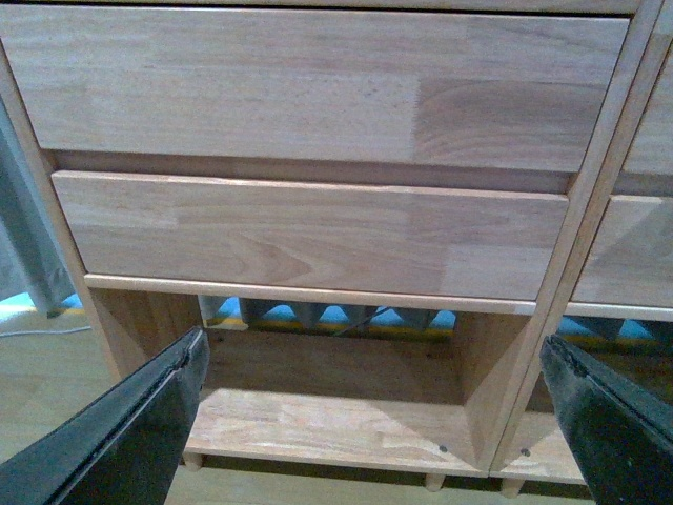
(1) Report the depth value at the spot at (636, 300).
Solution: About 18.4 inches
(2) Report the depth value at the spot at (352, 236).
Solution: About 17.8 inches
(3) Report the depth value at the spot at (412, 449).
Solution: About 27.0 inches
